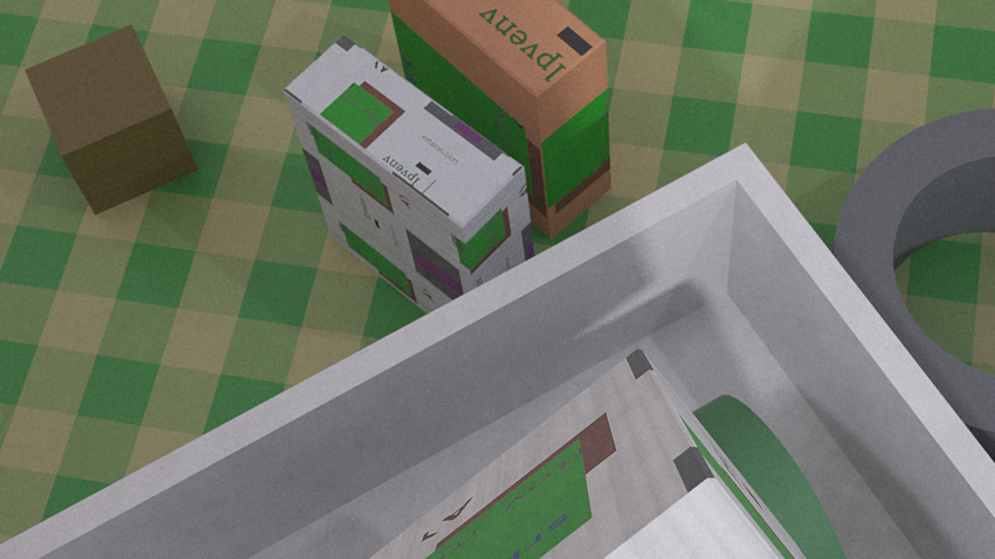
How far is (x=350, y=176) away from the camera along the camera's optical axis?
0.521 meters

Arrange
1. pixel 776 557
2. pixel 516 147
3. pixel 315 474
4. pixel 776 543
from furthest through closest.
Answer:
pixel 516 147 > pixel 315 474 > pixel 776 543 > pixel 776 557

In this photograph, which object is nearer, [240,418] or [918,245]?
[240,418]

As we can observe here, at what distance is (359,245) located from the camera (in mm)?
569

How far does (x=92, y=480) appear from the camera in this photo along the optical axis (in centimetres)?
55.2

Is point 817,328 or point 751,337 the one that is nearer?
point 817,328

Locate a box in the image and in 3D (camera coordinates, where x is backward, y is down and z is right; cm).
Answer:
(518, 90), at (-51.1, -5.6, 0.6)

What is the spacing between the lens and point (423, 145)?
0.493 m

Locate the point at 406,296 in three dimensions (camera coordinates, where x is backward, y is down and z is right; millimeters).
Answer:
(-573, 6, -31)

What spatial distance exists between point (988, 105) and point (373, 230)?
0.717 feet

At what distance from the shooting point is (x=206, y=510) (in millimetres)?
491

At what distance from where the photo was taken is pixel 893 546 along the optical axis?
20.41 inches

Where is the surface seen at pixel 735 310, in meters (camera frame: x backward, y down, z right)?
(-0.559, 0.010, 0.078)

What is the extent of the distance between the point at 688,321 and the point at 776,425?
0.148 feet

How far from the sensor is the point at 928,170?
526 mm

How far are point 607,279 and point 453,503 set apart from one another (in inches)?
5.07

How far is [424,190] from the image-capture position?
0.486m

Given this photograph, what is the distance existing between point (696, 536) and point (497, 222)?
0.262m
